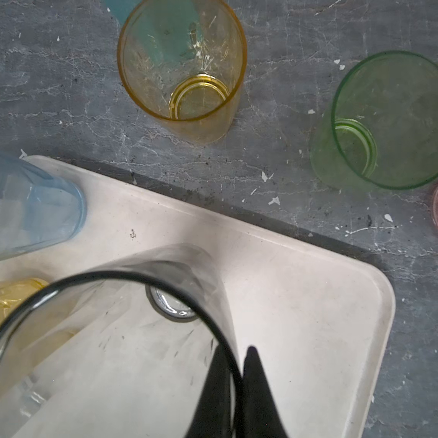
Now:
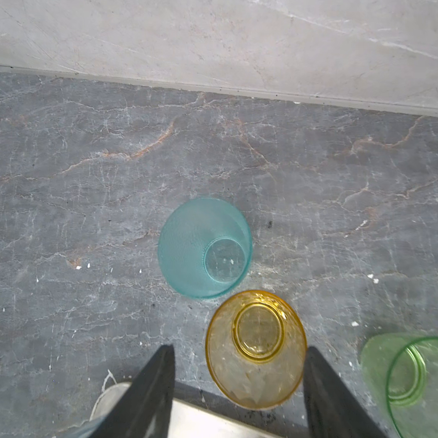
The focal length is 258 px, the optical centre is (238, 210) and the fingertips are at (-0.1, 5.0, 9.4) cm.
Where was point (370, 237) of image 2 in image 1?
[344, 17]
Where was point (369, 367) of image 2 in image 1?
[314, 150]
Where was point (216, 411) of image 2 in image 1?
[148, 189]
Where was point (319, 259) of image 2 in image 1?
[282, 38]
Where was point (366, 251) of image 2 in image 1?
[337, 33]
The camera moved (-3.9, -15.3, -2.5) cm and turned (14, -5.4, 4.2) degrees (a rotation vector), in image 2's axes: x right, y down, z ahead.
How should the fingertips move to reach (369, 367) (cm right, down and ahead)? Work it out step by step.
In image 1: (314, 150)
Lens distortion: small
Corrected for the turn = (314, 150) rotated by (-14, 5.4, -4.2) degrees = (336, 207)
Shift in y = 207 - 367 = -160 px
Pixels from centre = 207 - 210 = -3 px
Depth = (focal length * move down - pixels from centre * move ahead) / shift = (258 * (-15.3) - (-3) * (-2.5)) / (-160) = (-3947.4 - 7.5) / (-160) = -3954.9 / (-160) = 24.7 cm
Right of the camera: about 12.6 cm
Down from the camera: about 14.1 cm
Offset = (right, down, depth) - fingertips = (12.6, 14.1, 24.7) - (-0.1, 5.0, 9.4) = (12.7, 9.1, 15.3) cm
Would the fingertips close on that exact spot? no
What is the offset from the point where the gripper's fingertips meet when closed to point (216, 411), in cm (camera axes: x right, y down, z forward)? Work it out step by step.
In image 1: (148, 189)
Lens distortion: small, but non-square pixels can throw off triangulation
Depth by eye: about 28.1 cm
Right of the camera: about -2.3 cm
Down from the camera: about 20.6 cm
Offset = (right, down, depth) - fingertips = (-2.3, 20.6, 28.1) - (-0.1, 5.0, 9.4) = (-2.2, 15.6, 18.7) cm
Would the fingertips close on that exact spot? no
